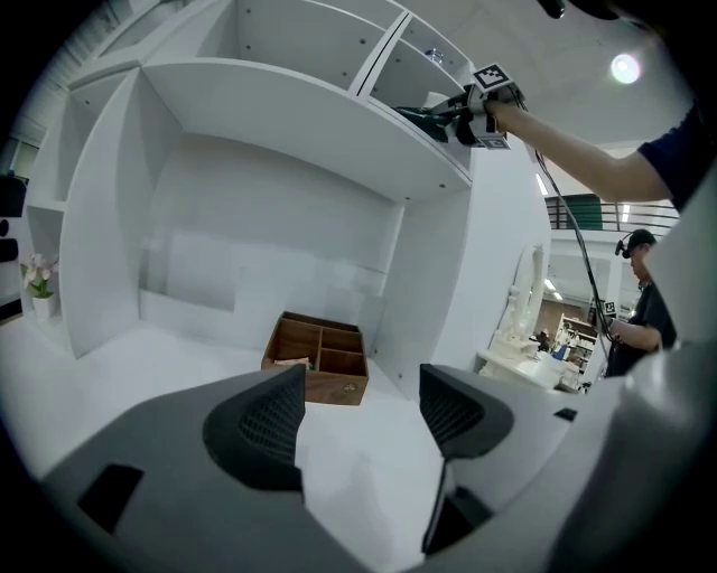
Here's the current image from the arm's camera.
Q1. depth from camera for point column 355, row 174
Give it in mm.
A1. about 398 millimetres

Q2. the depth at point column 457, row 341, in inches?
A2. about 28.9 inches

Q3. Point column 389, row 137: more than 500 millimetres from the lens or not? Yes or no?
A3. no

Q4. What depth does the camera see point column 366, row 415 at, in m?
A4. about 0.274 metres

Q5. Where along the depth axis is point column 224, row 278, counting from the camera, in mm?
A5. about 369 millimetres

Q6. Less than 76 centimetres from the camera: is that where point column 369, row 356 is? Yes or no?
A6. yes

